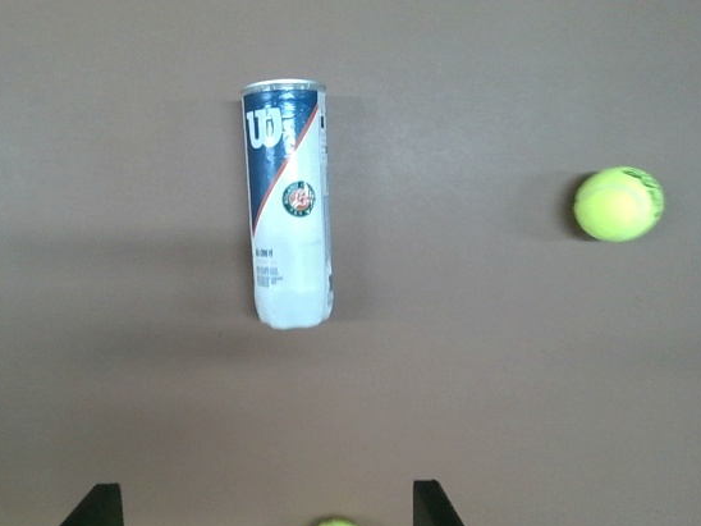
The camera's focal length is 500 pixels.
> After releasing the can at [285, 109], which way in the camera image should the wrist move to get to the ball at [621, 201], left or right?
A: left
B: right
B
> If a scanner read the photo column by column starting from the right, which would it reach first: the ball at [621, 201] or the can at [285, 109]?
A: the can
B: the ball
B
